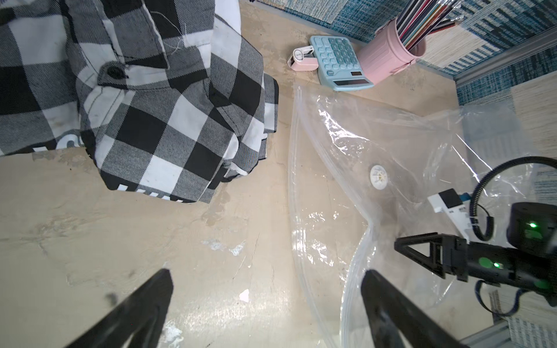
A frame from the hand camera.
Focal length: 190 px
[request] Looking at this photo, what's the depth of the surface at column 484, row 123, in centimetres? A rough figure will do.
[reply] 66 centimetres
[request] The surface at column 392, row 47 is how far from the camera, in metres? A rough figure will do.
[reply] 0.40 metres
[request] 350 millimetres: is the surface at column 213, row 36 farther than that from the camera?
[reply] no
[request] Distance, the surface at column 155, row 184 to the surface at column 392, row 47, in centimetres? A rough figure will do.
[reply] 49 centimetres
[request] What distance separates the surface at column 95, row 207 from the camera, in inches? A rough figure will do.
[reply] 10 inches
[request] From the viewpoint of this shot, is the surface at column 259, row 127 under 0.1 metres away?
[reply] no
